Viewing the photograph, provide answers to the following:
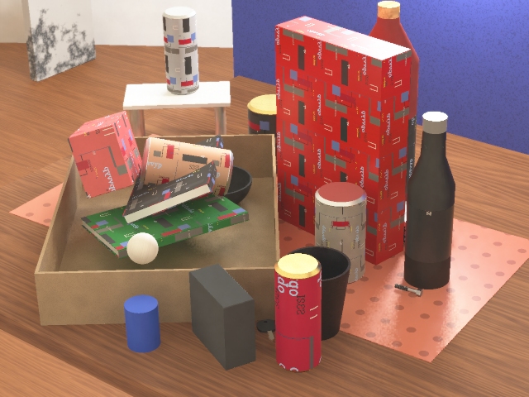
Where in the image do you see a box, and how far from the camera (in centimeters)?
(342, 126), 151.0 centimeters

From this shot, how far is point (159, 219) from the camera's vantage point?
1555mm

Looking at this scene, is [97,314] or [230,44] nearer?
[97,314]

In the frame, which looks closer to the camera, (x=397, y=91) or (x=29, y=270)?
(x=397, y=91)

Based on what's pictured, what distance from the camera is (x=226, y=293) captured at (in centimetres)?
133.7

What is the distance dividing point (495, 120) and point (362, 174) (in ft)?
1.454

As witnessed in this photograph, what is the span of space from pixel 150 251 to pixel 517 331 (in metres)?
0.465

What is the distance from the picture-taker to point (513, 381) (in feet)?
4.330

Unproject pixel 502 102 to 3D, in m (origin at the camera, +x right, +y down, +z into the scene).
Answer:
(0.382, -0.154, 1.847)

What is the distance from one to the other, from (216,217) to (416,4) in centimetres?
57.0

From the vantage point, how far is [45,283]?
55.56 inches

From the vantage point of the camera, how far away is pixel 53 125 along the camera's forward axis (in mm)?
3947

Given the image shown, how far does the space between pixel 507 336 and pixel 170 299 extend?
414 mm

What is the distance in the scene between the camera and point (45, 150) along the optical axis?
3768 millimetres

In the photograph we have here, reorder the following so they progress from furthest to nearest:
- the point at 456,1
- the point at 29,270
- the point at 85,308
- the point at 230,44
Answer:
the point at 230,44
the point at 456,1
the point at 29,270
the point at 85,308

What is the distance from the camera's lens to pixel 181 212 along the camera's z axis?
5.153ft

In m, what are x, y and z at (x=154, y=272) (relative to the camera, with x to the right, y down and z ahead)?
(-0.133, 0.090, 1.406)

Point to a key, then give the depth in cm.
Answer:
[267,327], 142.1 cm

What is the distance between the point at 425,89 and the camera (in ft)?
6.339
